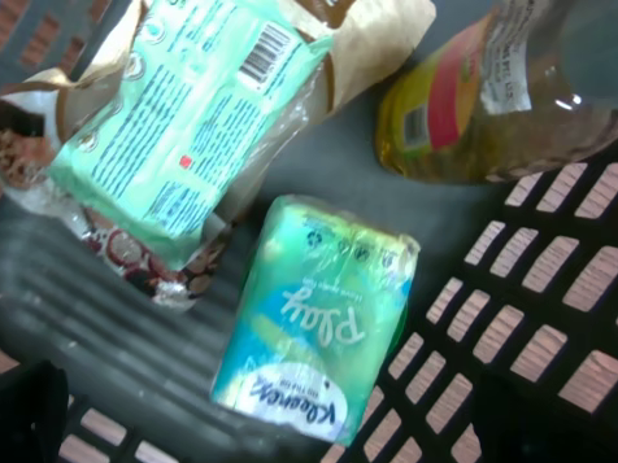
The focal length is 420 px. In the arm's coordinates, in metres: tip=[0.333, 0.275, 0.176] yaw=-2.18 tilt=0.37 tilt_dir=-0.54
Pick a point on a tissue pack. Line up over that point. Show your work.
Tissue pack: pixel (317, 318)
Going straight down, the gripper lands at: (259, 337)
Gap right in the image: about 0.017 m
Gap up in the image: about 0.007 m
Image right, in the arm's axes = (cos(yaw), sin(yaw)) = (cos(-2.18), sin(-2.18)) = (-0.572, -0.820)
Image up, in the arm's axes = (-sin(yaw), cos(yaw)) = (0.820, -0.572)
Move = gap right * image right + gap up * image up = 0.017 * (-0.572, -0.820) + 0.007 * (0.820, -0.572) = (-0.004, -0.018) m
Goal = tip + move = (0.333, 0.275) + (-0.004, -0.018) = (0.329, 0.257) m
Length of the move = sqrt((-0.004)^2 + (-0.018)^2) = 0.018 m
Already lined up (within 0.02 m)? 0.018 < 0.02, so yes
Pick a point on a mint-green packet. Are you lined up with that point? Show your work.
Mint-green packet: pixel (194, 123)
Going straight down, the gripper lands at: (259, 337)
Gap right in the image: about -0.032 m
Gap up in the image: about 0.075 m
Image right, in the arm's axes = (cos(yaw), sin(yaw)) = (cos(-2.18), sin(-2.18)) = (-0.572, -0.820)
Image up, in the arm's axes = (-sin(yaw), cos(yaw)) = (0.820, -0.572)
Move = gap right * image right + gap up * image up = -0.032 * (-0.572, -0.820) + 0.075 * (0.820, -0.572) = (0.080, -0.017) m
Goal = tip + move = (0.333, 0.275) + (0.080, -0.017) = (0.413, 0.258) m
Length of the move = sqrt(0.080^2 + (-0.017)^2) = 0.082 m
Lined up (within 0.02 m)? 0.082 >= 0.02, so no
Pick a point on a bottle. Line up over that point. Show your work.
Bottle: pixel (478, 96)
Going straight down, the gripper lands at: (259, 337)
Gap right in the image: about 0.066 m
Gap up in the image: about 0.074 m
Image right, in the arm's axes = (cos(yaw), sin(yaw)) = (cos(-2.18), sin(-2.18)) = (-0.572, -0.820)
Image up, in the arm's axes = (-sin(yaw), cos(yaw)) = (0.820, -0.572)
Move = gap right * image right + gap up * image up = 0.066 * (-0.572, -0.820) + 0.074 * (0.820, -0.572) = (0.023, -0.096) m
Goal = tip + move = (0.333, 0.275) + (0.023, -0.096) = (0.356, 0.179) m
Length of the move = sqrt(0.023^2 + (-0.096)^2) = 0.099 m
Already lined up (within 0.02 m)? 0.099 >= 0.02, so no
